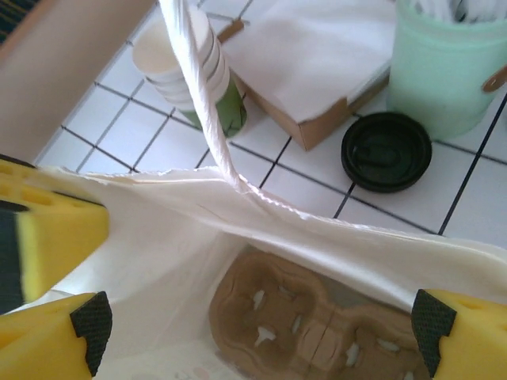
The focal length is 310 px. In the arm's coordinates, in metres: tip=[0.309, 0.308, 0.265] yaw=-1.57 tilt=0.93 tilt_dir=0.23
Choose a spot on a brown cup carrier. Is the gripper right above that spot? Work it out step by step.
Brown cup carrier: at (317, 324)
Going straight down, the gripper lands at: (328, 326)
Error right in the picture ~ -0.010 m
Error up in the picture ~ 0.001 m
Picture right, in the arm's axes = (cos(yaw), sin(yaw)) = (cos(-1.57), sin(-1.57)) = (0.001, -1.000)
Picture up, in the arm's axes = (-sin(yaw), cos(yaw)) = (1.000, 0.001)
Move = error right * picture right + error up * picture up = -0.010 * (0.001, -1.000) + 0.001 * (1.000, 0.001) = (0.001, 0.010) m
Target = tip + move = (0.309, 0.308) + (0.001, 0.010) = (0.310, 0.318) m
Distance to move = sqrt(0.001**2 + 0.010**2) = 0.010 m
Lined up (within 0.02 m)? 0.010 < 0.02, so yes
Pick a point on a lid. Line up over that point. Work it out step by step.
Lid: at (386, 150)
Going straight down, the gripper lands at: (328, 326)
Error right in the picture ~ 0.080 m
Error up in the picture ~ 0.177 m
Picture right, in the arm's axes = (cos(yaw), sin(yaw)) = (cos(-1.57), sin(-1.57)) = (0.001, -1.000)
Picture up, in the arm's axes = (-sin(yaw), cos(yaw)) = (1.000, 0.001)
Move = error right * picture right + error up * picture up = 0.080 * (0.001, -1.000) + 0.177 * (1.000, 0.001) = (0.177, -0.080) m
Target = tip + move = (0.309, 0.308) + (0.177, -0.080) = (0.486, 0.228) m
Distance to move = sqrt(0.177**2 + (-0.080)**2) = 0.194 m
Lined up before moving (within 0.02 m)? 0.194 >= 0.02, so no
